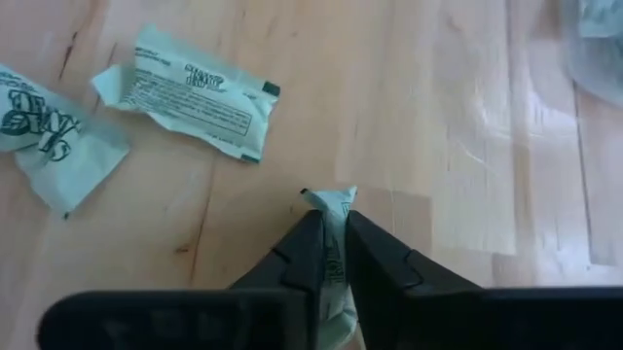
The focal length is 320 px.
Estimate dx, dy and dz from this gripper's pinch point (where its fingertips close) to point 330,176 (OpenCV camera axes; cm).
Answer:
(-0.3, -1.7, 1.2)

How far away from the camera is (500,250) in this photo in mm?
136

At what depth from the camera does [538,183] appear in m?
0.149

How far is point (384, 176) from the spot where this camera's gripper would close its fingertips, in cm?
3.2

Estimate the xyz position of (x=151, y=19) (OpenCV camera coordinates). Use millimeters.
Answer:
(-58, -56, 115)

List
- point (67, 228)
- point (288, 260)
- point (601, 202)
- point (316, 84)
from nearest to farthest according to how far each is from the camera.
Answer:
point (288, 260) < point (67, 228) < point (316, 84) < point (601, 202)

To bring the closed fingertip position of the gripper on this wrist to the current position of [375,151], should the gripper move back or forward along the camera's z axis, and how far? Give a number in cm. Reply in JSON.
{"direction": "forward", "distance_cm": 2.0}

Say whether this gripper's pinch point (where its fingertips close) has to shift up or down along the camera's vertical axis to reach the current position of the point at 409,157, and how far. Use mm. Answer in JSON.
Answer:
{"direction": "up", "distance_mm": 25}

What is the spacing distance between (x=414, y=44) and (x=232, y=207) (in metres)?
0.109

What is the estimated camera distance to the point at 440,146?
0.453 feet

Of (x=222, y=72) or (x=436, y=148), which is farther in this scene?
(x=436, y=148)

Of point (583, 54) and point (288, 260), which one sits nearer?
point (288, 260)

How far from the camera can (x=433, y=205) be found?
131mm

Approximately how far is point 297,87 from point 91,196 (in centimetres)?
8.0

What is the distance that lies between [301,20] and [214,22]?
0.035 meters

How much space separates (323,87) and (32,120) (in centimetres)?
9.5

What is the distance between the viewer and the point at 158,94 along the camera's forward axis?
0.337 feet

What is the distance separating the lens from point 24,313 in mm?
89

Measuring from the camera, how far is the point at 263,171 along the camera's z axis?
11.5cm

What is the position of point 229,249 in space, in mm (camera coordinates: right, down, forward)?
(-27, 26, 107)

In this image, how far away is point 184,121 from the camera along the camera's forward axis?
0.104 meters

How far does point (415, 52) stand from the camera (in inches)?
5.70

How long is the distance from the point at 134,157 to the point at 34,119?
2.8cm

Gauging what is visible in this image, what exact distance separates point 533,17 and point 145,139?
0.203m

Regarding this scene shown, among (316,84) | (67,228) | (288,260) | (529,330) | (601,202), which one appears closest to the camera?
(529,330)

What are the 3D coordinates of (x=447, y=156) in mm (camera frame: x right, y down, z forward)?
(60, -7, 138)

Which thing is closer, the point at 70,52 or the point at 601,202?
the point at 70,52
